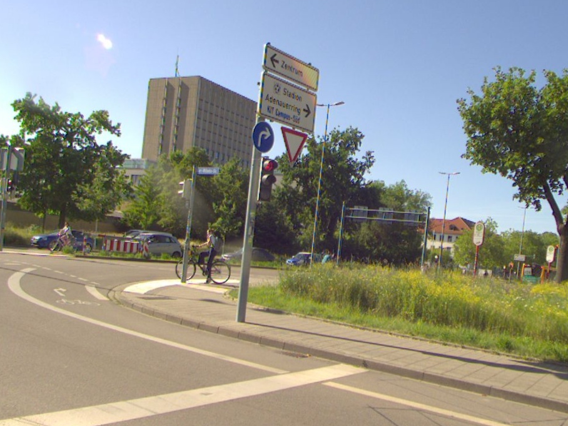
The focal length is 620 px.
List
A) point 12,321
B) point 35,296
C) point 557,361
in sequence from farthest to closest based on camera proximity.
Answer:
point 35,296 → point 557,361 → point 12,321

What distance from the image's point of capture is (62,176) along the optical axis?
50.9 meters

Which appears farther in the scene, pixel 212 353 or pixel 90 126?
pixel 90 126

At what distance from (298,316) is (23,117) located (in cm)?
4554

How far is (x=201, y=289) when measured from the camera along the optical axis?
1783 centimetres

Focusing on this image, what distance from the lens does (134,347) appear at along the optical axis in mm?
8914

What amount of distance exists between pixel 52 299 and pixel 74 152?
135 feet

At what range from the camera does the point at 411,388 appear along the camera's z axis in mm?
8261

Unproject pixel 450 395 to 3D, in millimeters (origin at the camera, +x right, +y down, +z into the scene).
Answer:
(2273, 2384, 8149)

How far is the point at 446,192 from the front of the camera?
73.3 meters

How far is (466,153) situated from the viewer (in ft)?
87.7

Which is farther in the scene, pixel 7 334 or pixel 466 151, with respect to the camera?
pixel 466 151

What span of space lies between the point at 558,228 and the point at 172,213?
51.7 meters

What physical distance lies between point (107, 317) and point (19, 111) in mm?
46251

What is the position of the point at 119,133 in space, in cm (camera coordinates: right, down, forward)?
(-1477, -679, 5730)

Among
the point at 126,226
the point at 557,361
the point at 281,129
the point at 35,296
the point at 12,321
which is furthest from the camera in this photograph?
the point at 126,226

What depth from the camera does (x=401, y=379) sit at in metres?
8.79

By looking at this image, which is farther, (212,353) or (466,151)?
(466,151)

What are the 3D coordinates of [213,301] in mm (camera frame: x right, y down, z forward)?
(-1728, 2121, 15167)

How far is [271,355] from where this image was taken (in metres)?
9.71

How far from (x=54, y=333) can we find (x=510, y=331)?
9.00 metres

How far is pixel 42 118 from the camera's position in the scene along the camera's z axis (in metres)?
55.3

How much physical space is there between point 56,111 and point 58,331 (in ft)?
156
